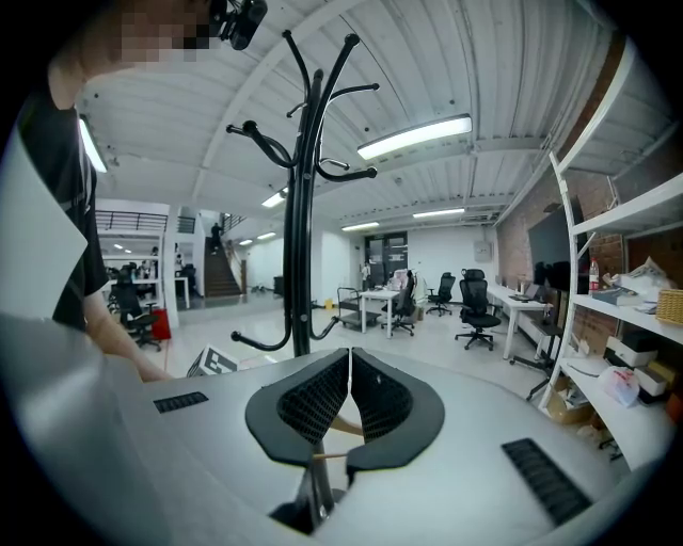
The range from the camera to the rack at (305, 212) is 0.8 feet.
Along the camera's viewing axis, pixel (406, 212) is 13.1 feet out.
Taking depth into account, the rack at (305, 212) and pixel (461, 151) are 8.2 feet apart.
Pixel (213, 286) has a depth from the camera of 15.1 feet.
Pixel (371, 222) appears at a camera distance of 14.4 feet.
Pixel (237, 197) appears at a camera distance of 10.2 feet.
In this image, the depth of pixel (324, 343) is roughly 8.3 feet.
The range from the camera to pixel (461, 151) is 5.1 feet.
